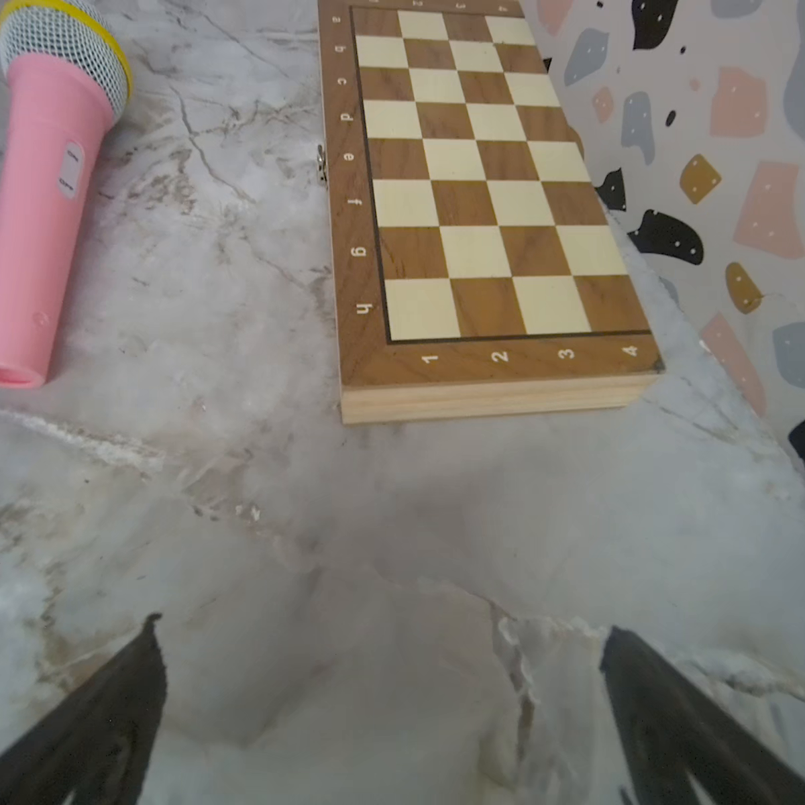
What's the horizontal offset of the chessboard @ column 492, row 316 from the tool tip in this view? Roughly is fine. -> Right 4 cm
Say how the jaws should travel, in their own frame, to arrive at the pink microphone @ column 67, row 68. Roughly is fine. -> Left 14 cm, up 12 cm and forward 17 cm
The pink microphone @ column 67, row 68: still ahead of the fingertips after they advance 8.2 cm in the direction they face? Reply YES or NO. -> YES
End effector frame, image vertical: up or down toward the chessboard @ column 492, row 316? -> Up
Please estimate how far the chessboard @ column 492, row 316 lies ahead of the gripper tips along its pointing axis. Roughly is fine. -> 10 cm
